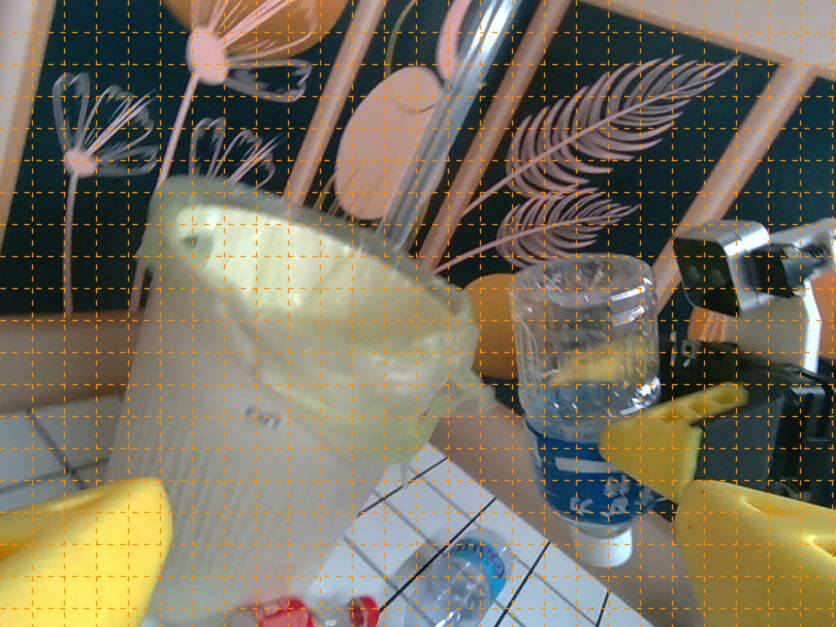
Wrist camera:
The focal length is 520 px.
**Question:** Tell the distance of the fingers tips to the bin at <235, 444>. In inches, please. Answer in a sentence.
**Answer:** I'd put it at 11.4 inches.

